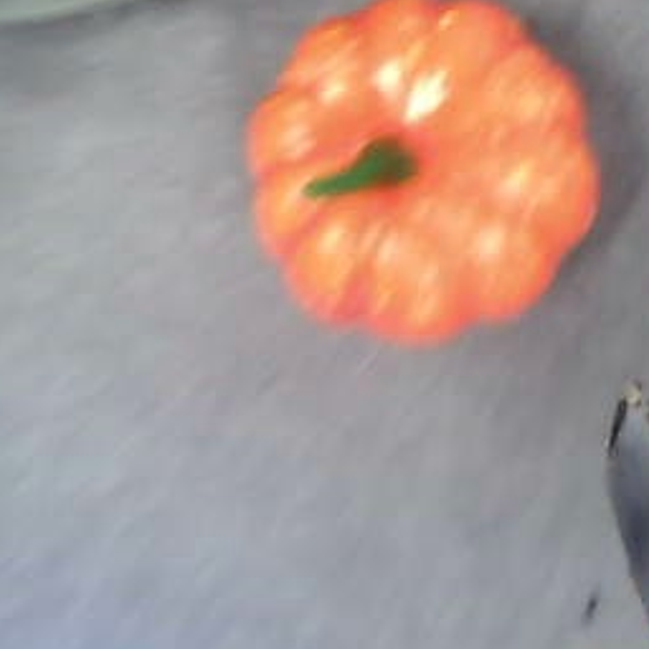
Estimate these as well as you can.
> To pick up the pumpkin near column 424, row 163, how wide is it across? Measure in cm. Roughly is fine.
8 cm
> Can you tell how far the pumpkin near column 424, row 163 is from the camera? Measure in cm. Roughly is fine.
26 cm
